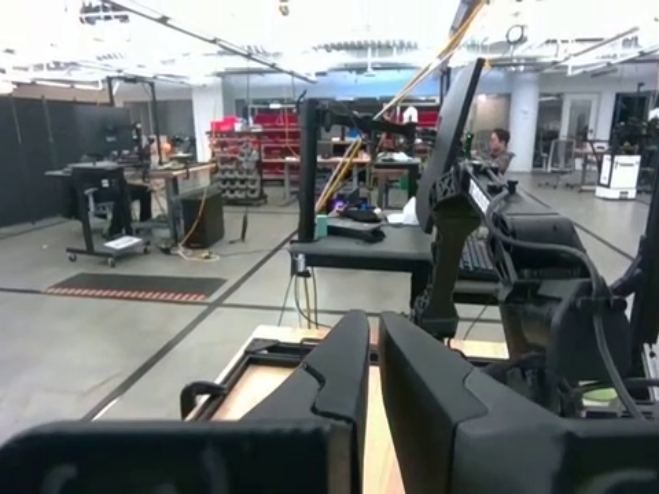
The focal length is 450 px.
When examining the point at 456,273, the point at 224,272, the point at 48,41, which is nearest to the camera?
the point at 456,273

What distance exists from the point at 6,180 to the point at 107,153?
6.355 feet

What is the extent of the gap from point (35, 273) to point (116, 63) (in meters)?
2.896

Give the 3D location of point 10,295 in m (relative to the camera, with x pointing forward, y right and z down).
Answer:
(3.612, -2.610, 0.399)

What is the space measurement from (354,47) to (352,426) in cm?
594.0

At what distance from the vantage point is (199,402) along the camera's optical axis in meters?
0.813

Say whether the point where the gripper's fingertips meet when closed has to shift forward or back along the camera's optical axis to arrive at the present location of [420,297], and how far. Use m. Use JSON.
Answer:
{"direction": "forward", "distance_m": 0.711}

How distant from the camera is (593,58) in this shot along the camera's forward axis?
530.6 centimetres

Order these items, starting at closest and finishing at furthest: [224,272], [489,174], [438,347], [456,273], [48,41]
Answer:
[438,347]
[489,174]
[456,273]
[224,272]
[48,41]

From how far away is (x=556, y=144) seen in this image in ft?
18.583

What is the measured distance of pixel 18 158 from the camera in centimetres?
531.3

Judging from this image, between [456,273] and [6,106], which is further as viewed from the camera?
[6,106]

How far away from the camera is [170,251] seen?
4720 mm

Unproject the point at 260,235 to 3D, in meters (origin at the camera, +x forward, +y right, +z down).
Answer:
(5.281, -0.819, -0.137)

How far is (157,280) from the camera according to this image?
3904mm

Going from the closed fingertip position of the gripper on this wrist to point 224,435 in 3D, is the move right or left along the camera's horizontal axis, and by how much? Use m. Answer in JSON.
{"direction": "left", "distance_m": 0.019}

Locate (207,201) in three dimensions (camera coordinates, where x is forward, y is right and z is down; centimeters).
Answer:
(485.6, -132.2, -50.0)

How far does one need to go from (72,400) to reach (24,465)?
2735 millimetres

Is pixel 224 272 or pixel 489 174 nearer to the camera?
pixel 489 174

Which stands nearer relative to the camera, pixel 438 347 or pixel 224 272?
pixel 438 347

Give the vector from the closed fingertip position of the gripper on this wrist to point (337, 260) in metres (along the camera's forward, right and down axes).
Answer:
(1.142, 0.011, 0.017)

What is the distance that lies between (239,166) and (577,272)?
5.764 meters

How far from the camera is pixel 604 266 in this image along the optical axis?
3871 mm

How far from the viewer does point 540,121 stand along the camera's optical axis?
5.628 metres

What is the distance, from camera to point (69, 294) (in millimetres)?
3641

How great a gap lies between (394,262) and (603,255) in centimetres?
379.3

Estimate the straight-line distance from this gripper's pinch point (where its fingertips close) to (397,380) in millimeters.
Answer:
27
